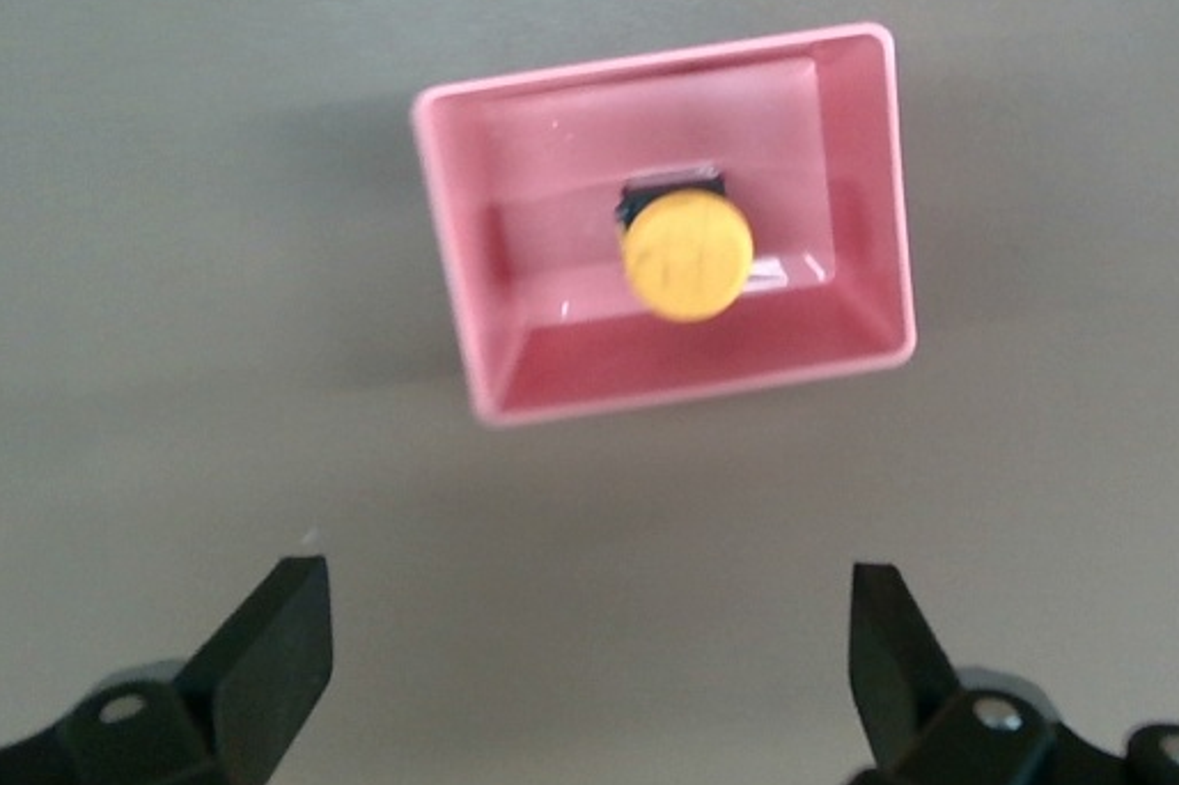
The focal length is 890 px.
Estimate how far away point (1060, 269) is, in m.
0.362
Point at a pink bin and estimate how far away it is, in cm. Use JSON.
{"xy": [492, 329], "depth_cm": 30.7}
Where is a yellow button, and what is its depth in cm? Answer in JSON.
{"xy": [682, 258], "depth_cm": 26.8}
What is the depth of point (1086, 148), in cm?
35.1
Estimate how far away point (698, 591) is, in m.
0.387
